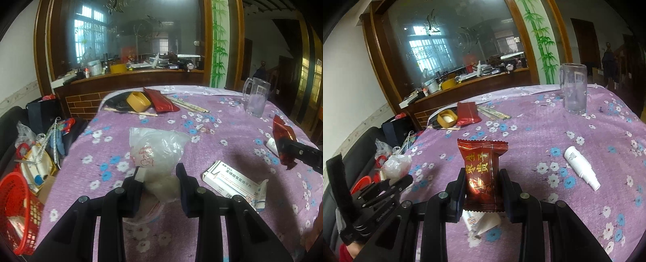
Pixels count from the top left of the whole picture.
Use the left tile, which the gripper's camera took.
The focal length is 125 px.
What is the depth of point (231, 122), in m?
0.344
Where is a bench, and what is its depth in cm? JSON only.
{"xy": [222, 125], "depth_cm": 32.9}
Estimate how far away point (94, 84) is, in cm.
69.9
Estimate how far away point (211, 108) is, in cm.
41.5
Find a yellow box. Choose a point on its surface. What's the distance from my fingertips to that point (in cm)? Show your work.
Where the fingertips would meet: pixel (160, 167), depth: about 13.1 cm
Yellow box: pixel (139, 102), depth: about 35.7 cm
Forward = object depth - fingertip depth = 35.7 - 13.1 = 22.6 cm
Right of the fingertips: about -6.2 cm
Down from the fingertips: about -13.2 cm
Distance = sqrt(forward^2 + right^2 + down^2) = sqrt(22.6^2 + (-6.2)^2 + (-13.2)^2) = 26.9 cm
